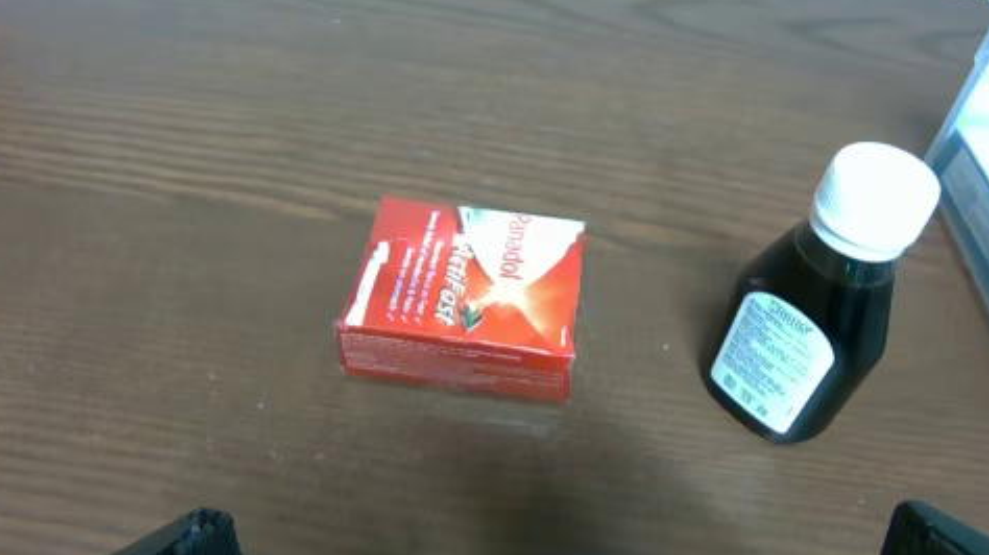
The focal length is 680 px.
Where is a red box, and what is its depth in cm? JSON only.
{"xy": [460, 320], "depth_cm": 24.2}
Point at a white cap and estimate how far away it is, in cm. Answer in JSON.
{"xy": [877, 197], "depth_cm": 18.3}
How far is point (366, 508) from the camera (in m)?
0.225
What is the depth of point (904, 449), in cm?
25.9
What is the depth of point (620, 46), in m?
0.443
